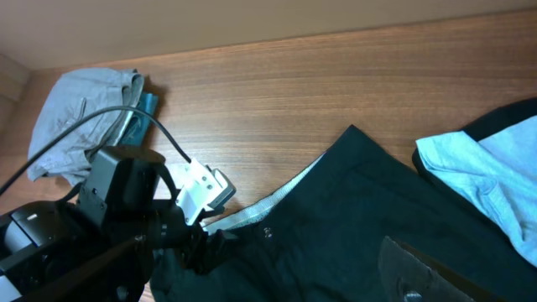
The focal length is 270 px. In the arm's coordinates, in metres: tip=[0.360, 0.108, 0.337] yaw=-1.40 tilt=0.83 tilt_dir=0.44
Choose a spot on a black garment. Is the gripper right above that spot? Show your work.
Black garment: pixel (361, 200)
Going straight down, the gripper lands at: (331, 253)
Offset right in the picture ~ 0.051 m
Offset up in the picture ~ 0.076 m
Picture right, in the arm's axes = (cos(yaw), sin(yaw)) = (cos(-1.40), sin(-1.40)) = (0.170, -0.985)
Picture up, in the arm's axes = (-sin(yaw), cos(yaw)) = (0.985, 0.170)
Move = offset right * picture right + offset up * picture up = 0.051 * (0.170, -0.985) + 0.076 * (0.985, 0.170) = (0.084, -0.037) m
New position = tip + move = (0.360, 0.108) + (0.084, -0.037) = (0.444, 0.071) m
Length of the move = sqrt(0.084**2 + (-0.037)**2) = 0.092 m
Lined up (within 0.02 m)? 0.092 >= 0.02, so no
